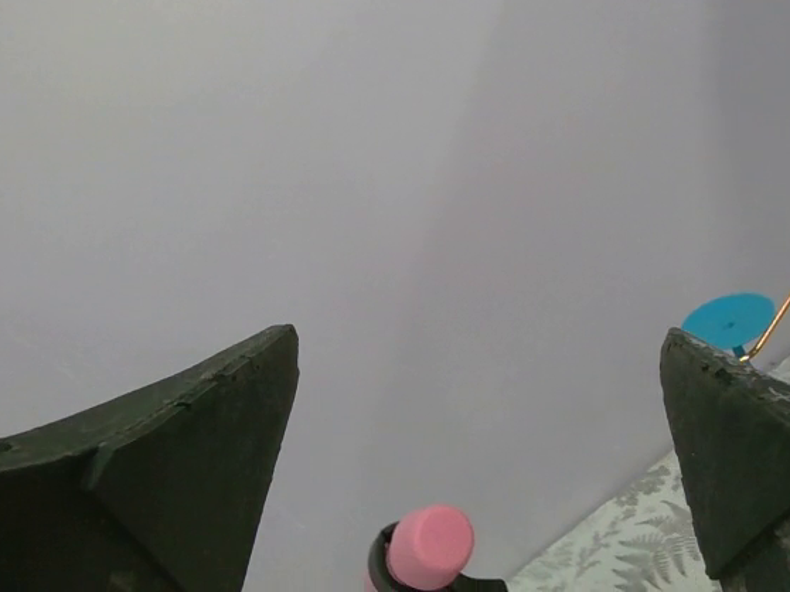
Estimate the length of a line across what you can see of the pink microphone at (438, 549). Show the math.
Actual size ≈ 4.5 cm
Edge pixels: (391, 534), (468, 559)
Apparent size = √((468 − 391)² + (559 − 534)²) = 81 px
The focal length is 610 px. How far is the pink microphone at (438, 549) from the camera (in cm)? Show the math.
Depth = focal length × actual size ÷ apparent size = 610 × 4.5 ÷ 81 = 33.9 cm
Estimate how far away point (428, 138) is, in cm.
65.4
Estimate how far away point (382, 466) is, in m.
0.702
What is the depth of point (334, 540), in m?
0.702
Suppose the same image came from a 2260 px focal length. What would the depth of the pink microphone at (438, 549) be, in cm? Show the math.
Depth = focal length × actual size ÷ apparent size = 2260 × 4.5 ÷ 81 = 125.6 cm
